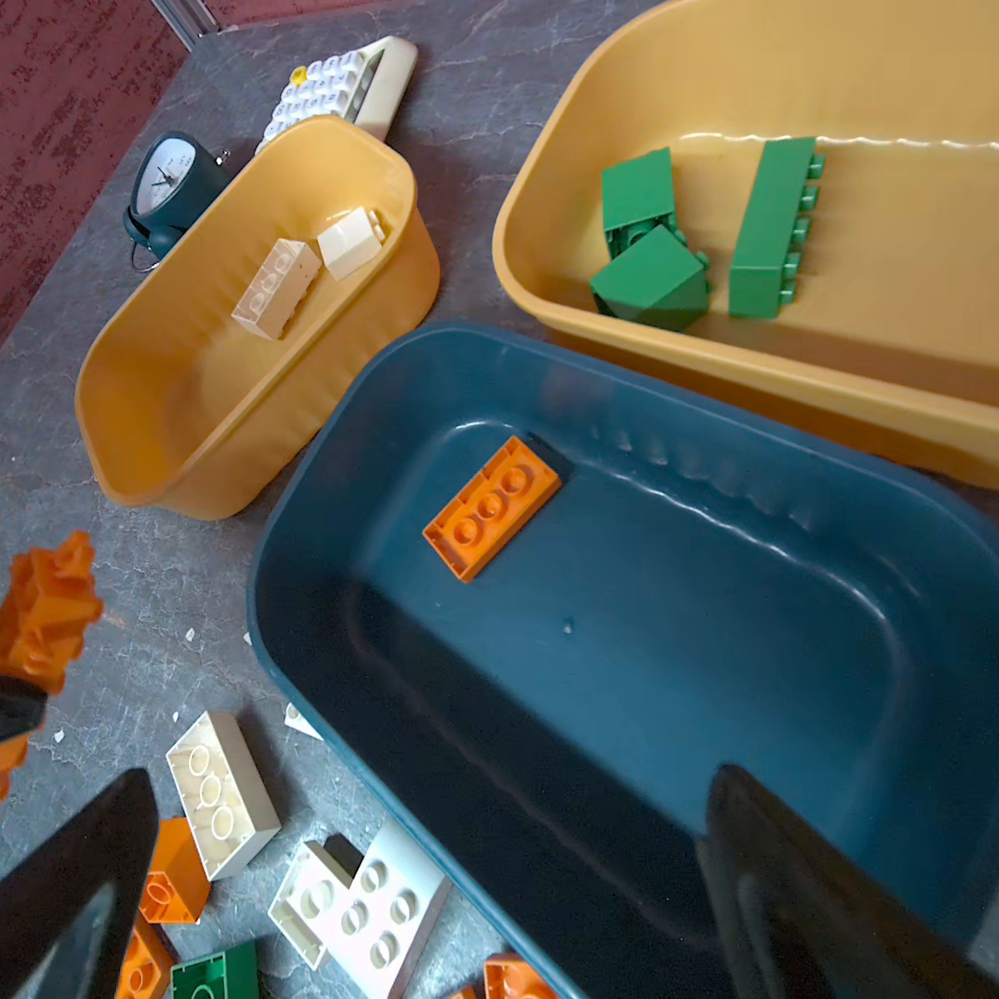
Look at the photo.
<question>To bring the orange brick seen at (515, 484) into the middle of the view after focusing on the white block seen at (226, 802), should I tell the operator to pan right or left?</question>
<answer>right</answer>
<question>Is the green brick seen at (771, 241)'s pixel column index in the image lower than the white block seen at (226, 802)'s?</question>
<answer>no</answer>
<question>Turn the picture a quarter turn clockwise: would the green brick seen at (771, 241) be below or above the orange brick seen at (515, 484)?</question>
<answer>below</answer>
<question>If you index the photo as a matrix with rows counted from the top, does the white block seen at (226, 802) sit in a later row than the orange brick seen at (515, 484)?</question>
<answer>yes</answer>
